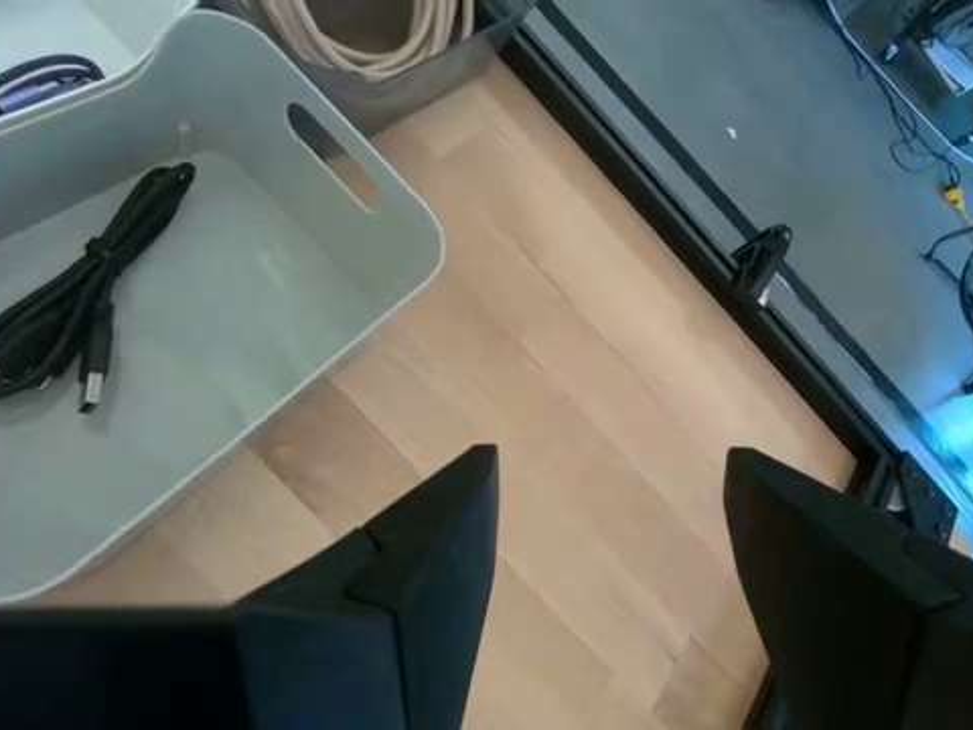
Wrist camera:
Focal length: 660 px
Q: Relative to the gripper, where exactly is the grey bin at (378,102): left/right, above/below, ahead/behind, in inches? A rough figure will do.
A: 4 inches to the left, 2 inches up, 11 inches forward
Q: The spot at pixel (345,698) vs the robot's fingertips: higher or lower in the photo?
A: Lower
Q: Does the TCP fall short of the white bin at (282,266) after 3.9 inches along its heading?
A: Yes
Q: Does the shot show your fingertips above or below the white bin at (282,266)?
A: Below
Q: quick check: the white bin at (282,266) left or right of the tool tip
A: Left
